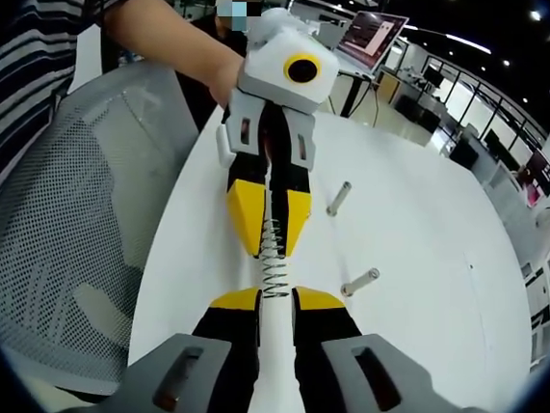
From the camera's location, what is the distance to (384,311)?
0.20 m

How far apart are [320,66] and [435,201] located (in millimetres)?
472

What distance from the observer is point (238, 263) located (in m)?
0.21

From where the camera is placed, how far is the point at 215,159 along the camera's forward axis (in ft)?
1.04

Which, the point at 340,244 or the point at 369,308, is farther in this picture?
the point at 340,244

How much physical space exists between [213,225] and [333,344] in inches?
8.27

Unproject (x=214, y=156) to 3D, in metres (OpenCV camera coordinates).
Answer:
(-0.100, -0.082, 0.322)

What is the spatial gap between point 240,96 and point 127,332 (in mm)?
263

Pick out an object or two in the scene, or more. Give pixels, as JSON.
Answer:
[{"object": "mesh chair", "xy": [60, 223]}]

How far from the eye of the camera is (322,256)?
24.2cm

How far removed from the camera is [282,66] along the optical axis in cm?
11.6

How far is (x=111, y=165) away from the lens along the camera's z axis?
188 mm

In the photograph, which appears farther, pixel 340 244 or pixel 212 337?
pixel 340 244

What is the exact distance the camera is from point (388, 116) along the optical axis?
131.43 inches

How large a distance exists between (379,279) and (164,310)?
0.26m

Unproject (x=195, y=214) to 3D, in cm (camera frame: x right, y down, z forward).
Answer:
(-10.0, 1.1, 24.3)

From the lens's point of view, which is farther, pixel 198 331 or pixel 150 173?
pixel 150 173

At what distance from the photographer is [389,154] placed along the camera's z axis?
47.5 cm
